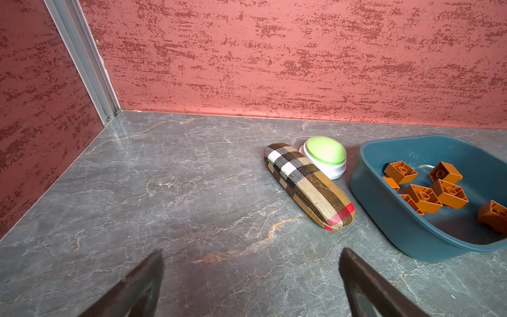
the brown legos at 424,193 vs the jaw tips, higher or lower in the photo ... higher
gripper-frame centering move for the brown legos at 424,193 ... 27.1 centimetres to the right, 8.3 centimetres down
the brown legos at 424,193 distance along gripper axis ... 15.8 centimetres
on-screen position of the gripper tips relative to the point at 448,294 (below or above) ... above
